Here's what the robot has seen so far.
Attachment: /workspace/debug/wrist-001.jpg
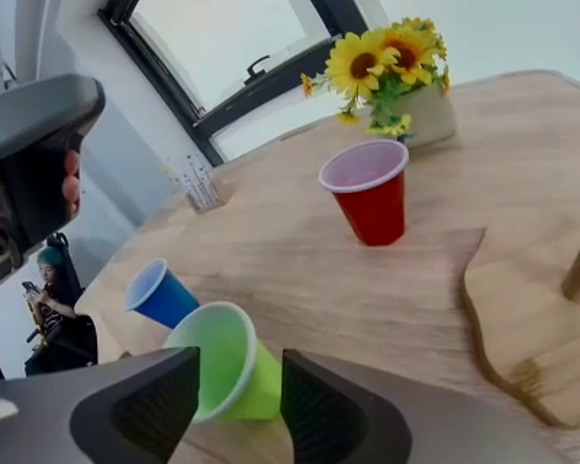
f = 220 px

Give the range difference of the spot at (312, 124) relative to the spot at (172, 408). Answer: 56.8 cm
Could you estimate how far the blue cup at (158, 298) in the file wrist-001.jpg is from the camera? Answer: 19.5 cm
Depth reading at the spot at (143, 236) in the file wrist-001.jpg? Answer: 66.4 cm
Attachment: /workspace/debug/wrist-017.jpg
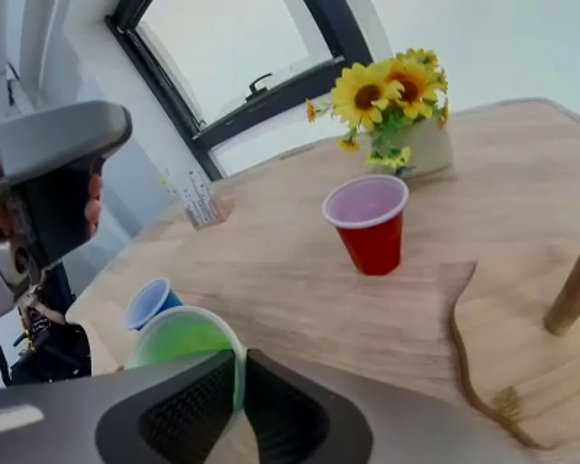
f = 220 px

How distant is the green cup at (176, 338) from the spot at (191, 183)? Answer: 43.3 cm
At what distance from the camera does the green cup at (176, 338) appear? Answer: 10.9 cm
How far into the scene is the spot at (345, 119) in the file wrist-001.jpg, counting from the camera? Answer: 29.9 cm
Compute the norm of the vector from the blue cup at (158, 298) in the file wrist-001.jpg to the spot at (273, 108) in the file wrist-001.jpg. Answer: 96.0 cm
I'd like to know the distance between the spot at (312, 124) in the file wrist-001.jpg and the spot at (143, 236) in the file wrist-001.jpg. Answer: 68.2 cm
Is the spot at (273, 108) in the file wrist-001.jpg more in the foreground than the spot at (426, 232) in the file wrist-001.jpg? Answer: no
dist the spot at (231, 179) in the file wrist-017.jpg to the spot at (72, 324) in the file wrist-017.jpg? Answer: 73.1 cm
